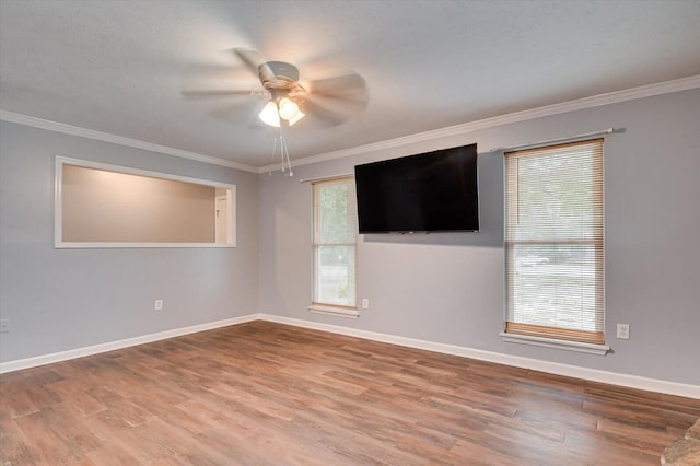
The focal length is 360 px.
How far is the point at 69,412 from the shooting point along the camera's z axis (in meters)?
2.46

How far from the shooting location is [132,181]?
551cm

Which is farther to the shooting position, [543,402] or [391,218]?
[391,218]

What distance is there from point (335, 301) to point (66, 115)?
3422 millimetres

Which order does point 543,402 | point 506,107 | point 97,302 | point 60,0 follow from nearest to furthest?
point 60,0
point 543,402
point 506,107
point 97,302

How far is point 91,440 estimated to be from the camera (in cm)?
212

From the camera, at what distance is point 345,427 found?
2279 millimetres

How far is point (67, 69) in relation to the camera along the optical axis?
8.05 feet

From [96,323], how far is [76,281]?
1.61 feet

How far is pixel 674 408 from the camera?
2475mm

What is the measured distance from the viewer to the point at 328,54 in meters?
2.25

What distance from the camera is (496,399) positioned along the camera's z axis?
2645 mm

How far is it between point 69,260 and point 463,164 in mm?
4042

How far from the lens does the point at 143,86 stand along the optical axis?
2721 millimetres

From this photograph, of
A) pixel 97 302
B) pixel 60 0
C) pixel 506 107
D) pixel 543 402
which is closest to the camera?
pixel 60 0

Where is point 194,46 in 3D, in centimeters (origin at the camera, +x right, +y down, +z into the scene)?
(-93, -111, 215)

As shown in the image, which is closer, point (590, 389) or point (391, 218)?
point (590, 389)

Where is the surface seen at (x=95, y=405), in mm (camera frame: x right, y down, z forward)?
(-1802, 1220, 2564)

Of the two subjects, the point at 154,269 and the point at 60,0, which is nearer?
the point at 60,0

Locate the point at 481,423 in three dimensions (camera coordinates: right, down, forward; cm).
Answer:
(84, 121, 230)

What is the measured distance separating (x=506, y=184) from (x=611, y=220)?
89cm

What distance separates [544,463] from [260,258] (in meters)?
4.41

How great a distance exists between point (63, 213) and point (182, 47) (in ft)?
13.3
